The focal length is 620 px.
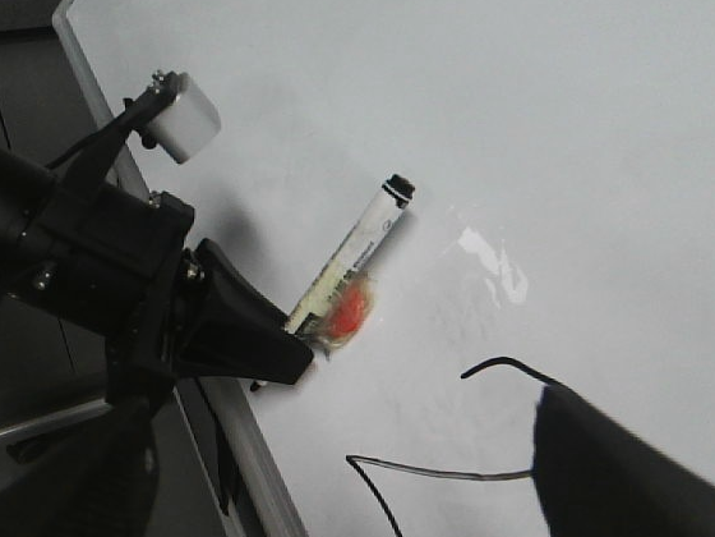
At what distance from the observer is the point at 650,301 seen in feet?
0.792

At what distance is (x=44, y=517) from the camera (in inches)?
2.82

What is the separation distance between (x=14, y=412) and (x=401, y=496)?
1183mm

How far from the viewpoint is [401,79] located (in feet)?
1.152

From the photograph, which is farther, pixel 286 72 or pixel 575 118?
pixel 286 72

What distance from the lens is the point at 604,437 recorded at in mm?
93

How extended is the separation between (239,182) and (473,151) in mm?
169

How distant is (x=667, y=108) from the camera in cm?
26.0

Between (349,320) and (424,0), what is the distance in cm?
18.9

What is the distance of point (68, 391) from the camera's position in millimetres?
1233

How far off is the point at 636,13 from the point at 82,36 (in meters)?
0.539

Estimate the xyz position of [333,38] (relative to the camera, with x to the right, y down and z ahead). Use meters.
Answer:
(-0.015, -0.145, 0.396)

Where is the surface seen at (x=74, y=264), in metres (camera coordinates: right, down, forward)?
(-0.115, -0.002, 0.254)

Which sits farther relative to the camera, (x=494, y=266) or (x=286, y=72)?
(x=286, y=72)

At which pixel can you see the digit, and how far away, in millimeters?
(444, 472), 270 millimeters

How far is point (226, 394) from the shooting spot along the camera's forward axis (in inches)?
14.10

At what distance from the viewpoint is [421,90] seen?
0.340 m
